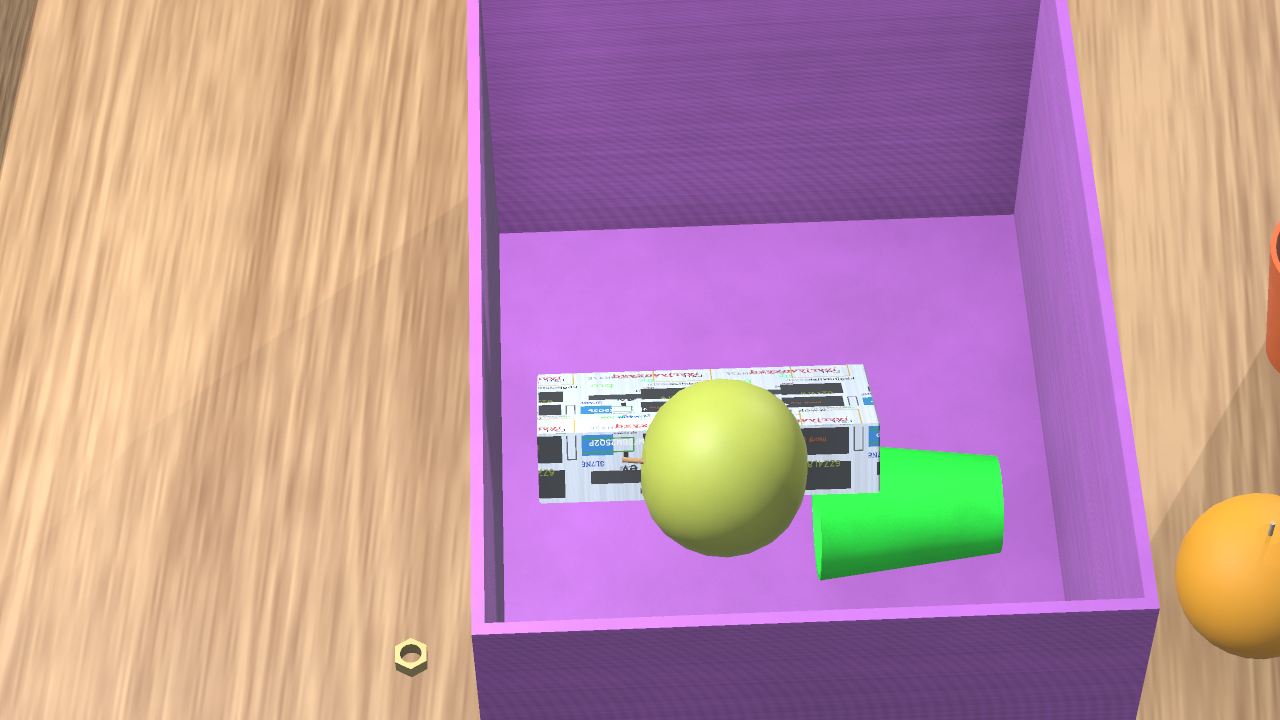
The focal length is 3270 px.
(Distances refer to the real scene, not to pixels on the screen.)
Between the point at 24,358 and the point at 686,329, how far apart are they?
1.188ft

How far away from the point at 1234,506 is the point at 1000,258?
242mm

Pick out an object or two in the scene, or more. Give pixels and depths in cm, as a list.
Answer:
- cup (912,514): 164.4 cm

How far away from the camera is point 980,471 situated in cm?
165.6

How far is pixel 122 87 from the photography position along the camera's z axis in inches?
74.83

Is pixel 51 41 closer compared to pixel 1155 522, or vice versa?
pixel 1155 522

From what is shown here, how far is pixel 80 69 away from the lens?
190.9 cm

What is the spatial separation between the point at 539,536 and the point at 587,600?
47mm

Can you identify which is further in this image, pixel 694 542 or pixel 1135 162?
pixel 1135 162

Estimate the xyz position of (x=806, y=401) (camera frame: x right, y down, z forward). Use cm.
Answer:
(8.3, 2.1, 162.0)

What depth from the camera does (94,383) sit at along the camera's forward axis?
5.825 ft

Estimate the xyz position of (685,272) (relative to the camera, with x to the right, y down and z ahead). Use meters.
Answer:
(0.025, -0.048, 1.811)

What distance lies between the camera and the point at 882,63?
5.658 feet

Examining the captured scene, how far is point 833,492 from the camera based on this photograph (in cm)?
160.2

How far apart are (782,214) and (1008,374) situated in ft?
0.524

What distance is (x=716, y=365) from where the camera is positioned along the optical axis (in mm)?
1773

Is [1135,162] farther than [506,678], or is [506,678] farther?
[1135,162]

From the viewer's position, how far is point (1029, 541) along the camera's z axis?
1703mm
